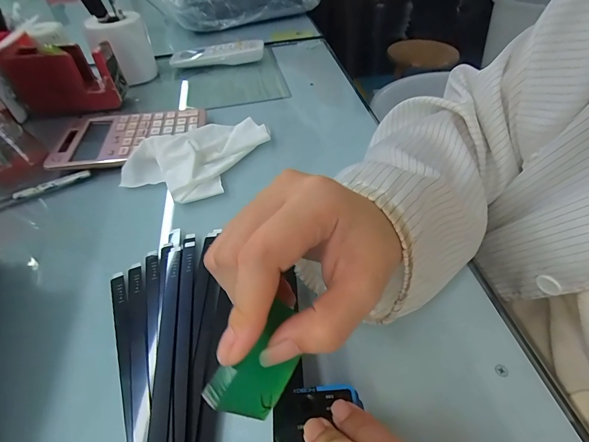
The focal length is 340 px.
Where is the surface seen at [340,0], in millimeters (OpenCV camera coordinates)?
(130, -625, 962)

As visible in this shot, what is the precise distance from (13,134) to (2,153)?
0.024 metres

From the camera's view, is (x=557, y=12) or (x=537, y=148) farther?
(x=537, y=148)

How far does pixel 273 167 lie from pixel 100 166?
54.4 cm

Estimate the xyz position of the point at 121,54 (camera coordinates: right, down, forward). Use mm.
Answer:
(-276, -266, 541)

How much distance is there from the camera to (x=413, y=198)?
0.193 m

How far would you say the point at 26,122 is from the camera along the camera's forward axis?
1.625 ft

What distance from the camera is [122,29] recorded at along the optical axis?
505 mm

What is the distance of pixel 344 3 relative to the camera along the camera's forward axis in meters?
0.996

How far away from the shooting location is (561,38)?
0.739 ft

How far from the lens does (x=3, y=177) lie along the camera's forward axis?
385 mm

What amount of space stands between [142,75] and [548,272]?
0.635 m

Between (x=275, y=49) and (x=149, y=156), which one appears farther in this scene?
(x=275, y=49)

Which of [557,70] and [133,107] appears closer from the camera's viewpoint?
[557,70]

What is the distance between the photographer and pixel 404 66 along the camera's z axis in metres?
1.309

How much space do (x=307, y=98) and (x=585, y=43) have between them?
0.612 meters

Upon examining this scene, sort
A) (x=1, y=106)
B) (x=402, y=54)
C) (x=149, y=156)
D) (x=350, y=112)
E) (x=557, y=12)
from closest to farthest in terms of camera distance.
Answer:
(x=557, y=12) < (x=149, y=156) < (x=1, y=106) < (x=350, y=112) < (x=402, y=54)

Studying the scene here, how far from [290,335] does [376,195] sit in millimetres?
88

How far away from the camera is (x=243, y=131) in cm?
40.5

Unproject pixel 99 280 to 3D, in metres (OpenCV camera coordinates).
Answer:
(-0.224, 0.068, 0.390)

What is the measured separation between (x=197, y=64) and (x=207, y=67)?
1.7 centimetres

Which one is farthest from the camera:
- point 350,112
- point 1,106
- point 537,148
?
point 350,112

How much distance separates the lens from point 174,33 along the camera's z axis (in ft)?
2.372
